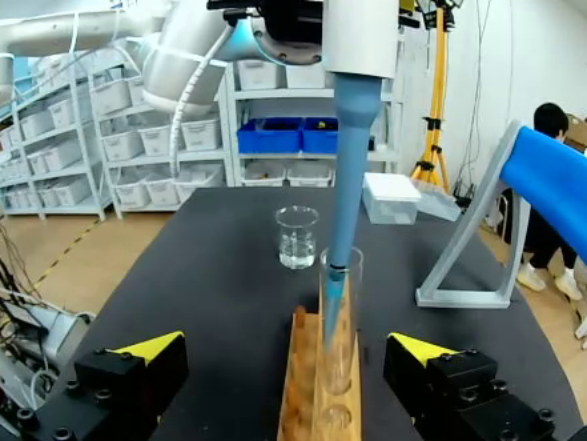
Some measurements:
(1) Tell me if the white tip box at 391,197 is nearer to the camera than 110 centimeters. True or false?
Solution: true
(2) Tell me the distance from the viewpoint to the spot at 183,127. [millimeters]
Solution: Approximately 1867 millimeters.
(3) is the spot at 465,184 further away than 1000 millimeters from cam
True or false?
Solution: true
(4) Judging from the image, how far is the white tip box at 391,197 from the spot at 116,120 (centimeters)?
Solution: That's roughly 278.4 centimeters.
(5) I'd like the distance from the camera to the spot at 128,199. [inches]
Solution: The spot at 128,199 sits about 83.0 inches away.
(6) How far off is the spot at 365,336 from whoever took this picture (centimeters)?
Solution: About 32.2 centimeters from the camera.
